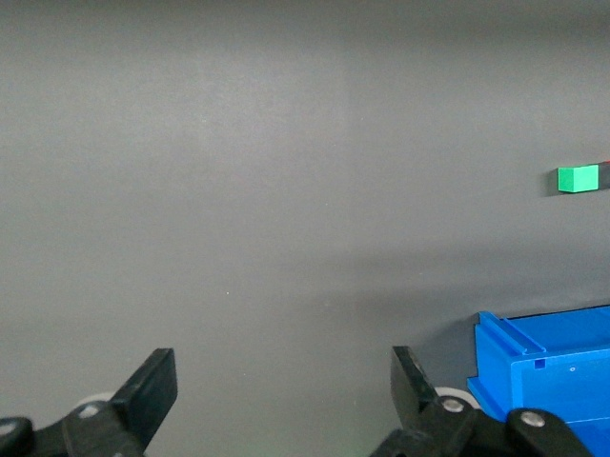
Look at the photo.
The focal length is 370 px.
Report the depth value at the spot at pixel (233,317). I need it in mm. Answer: I'd say 596mm.
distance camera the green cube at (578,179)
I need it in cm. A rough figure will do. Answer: It's 52cm away.
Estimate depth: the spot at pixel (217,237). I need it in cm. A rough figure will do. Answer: Maybe 57cm.
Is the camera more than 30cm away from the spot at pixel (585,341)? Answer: Yes.
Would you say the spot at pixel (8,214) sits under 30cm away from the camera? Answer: No.
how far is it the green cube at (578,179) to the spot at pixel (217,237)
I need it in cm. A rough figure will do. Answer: I'd say 53cm.
